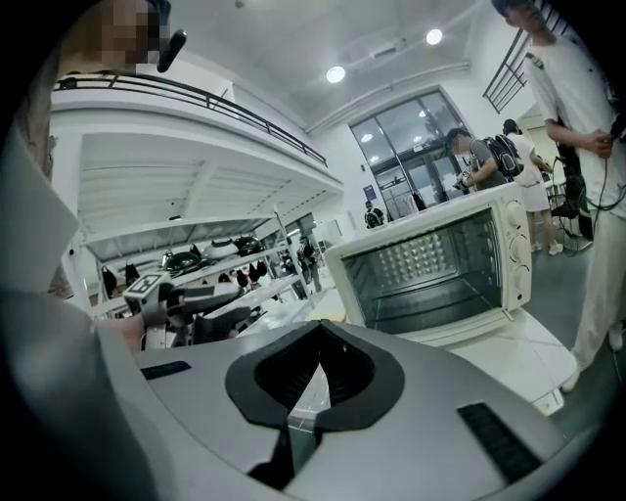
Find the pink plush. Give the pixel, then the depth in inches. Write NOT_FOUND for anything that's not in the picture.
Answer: NOT_FOUND
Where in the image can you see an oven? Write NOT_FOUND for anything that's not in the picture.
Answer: (439, 264)
